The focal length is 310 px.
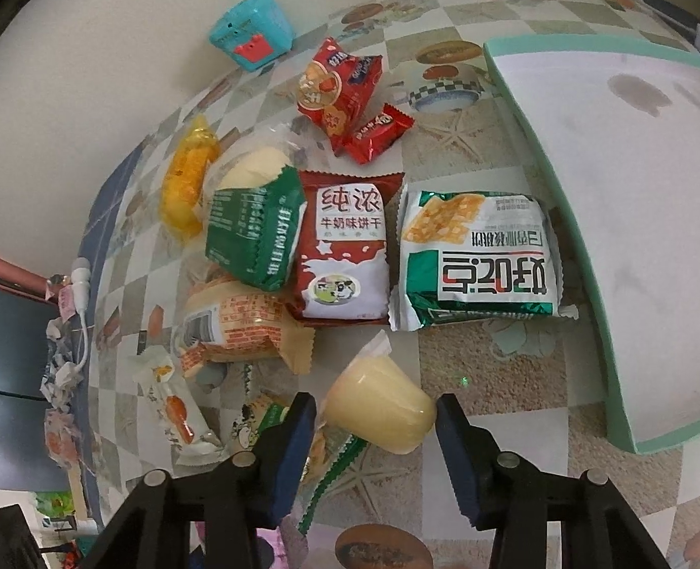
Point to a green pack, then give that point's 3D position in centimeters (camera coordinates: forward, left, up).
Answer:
(254,237), at (12.3, 3.9, 2.0)

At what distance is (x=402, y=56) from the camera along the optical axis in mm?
210

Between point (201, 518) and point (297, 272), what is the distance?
0.099m

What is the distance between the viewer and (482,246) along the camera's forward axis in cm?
11.3

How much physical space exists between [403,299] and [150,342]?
0.799 feet

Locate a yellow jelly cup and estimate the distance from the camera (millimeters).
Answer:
[379, 409], 103 millimeters

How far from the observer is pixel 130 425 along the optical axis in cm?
23.3

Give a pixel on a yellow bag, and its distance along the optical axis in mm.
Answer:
[186, 184], 206 mm

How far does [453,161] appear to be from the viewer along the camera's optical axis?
0.524ft

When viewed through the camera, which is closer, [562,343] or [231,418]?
[562,343]

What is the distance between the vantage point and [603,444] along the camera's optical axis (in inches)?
3.41

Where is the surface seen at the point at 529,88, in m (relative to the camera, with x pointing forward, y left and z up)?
(0.148, -0.112, 0.132)

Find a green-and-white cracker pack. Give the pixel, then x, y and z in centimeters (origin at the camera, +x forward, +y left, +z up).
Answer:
(476, 257), at (11.3, -4.8, 1.1)

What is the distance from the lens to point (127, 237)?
1.118 ft

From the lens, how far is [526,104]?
14.6 cm

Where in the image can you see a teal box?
[253, 32]

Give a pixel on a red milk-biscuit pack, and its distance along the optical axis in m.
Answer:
[343,243], 0.136 m

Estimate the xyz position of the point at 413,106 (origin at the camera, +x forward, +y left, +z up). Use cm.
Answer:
(18.5, -4.1, 12.3)

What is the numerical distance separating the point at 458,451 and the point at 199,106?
1.646ft

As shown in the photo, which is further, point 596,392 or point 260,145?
point 260,145

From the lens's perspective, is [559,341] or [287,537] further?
[287,537]

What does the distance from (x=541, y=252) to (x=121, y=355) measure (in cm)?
37.6

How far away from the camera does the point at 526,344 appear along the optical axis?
0.384ft
